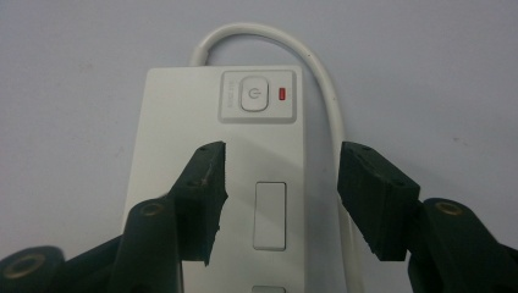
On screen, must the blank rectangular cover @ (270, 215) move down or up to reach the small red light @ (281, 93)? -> up
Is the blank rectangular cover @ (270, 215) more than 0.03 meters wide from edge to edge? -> no
